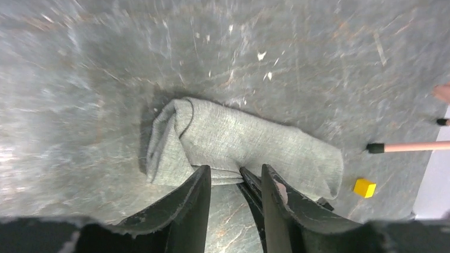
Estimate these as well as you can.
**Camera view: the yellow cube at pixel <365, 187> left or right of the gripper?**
Right, judging by the image.

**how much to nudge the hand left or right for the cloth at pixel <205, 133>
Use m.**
Maybe 0.029 m to the left.

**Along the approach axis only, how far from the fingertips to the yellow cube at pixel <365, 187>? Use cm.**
Roughly 14.2 cm ahead of the tips.

